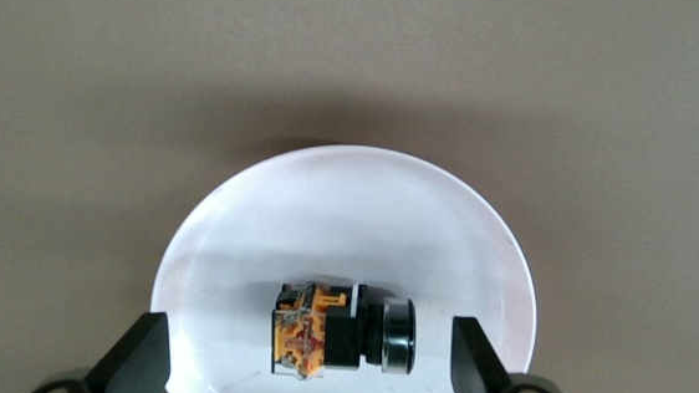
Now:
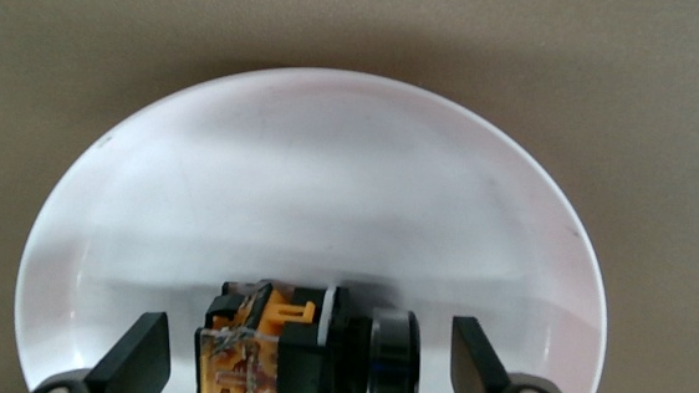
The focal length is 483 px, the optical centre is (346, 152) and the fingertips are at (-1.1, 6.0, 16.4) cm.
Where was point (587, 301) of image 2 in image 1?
[522, 288]
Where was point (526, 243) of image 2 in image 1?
[481, 250]
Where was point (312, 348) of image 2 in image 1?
[347, 319]
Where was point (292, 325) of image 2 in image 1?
[333, 307]
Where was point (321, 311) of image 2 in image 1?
[351, 298]
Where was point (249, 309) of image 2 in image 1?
[303, 299]
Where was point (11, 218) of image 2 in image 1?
[151, 232]
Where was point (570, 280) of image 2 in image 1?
[511, 275]
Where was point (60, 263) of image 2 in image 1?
[178, 270]
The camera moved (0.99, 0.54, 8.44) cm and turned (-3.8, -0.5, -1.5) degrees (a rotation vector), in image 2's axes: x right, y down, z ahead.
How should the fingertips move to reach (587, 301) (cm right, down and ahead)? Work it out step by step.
In image 1: (522, 288)
Lens distortion: small
Without the rotation = (522, 288) rotated by (3.8, 0.5, 1.5) degrees = (521, 259)
Shift in x = 521 - 587 = -66 px
Pixels from centre = 521 - 346 = 175 px
Depth = (focal length × move right - pixels from centre × move ahead) / shift = (483 × 0.99 - 175 × 8.44) / (-66) = (478.17 - 1477) / (-66) = -998.83 / (-66) = 15.1 cm
Right of the camera = (x - centre x) × depth / focal length = (587 - 346) × 15.1 / 483 = 7.5 cm
Down from the camera = (y - centre y) × depth / focal length = (301 - 152) × 15.1 / 483 = 4.7 cm
From the fingertips = (right, down, depth) - fingertips = (7.5, 4.7, 15.1) - (-1.1, 6.0, 16.4) = (8.6, -1.3, -1.3) cm
Is that point where the fingertips would close? no
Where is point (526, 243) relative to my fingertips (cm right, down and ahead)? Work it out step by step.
In image 1: (481, 250)
Lens distortion: small
Without the rotation = (481, 250) rotated by (3.8, 0.5, 1.5) degrees = (482, 221)
Shift in x = 482 - 526 = -44 px
Pixels from centre = 482 - 346 = 136 px
Depth = (focal length × move right - pixels from centre × move ahead) / shift = (483 × 0.99 - 136 × 8.44) / (-44) = (478.17 - 1147.84) / (-44) = -669.67 / (-44) = 15.2 cm
Right of the camera = (x - centre x) × depth / focal length = (526 - 346) × 15.2 / 483 = 5.7 cm
Down from the camera = (y - centre y) × depth / focal length = (243 - 152) × 15.2 / 483 = 2.9 cm
From the fingertips = (right, down, depth) - fingertips = (5.7, 2.9, 15.2) - (-1.1, 6.0, 16.4) = (6.8, -3.1, -1.2) cm
Is that point where the fingertips would close? no
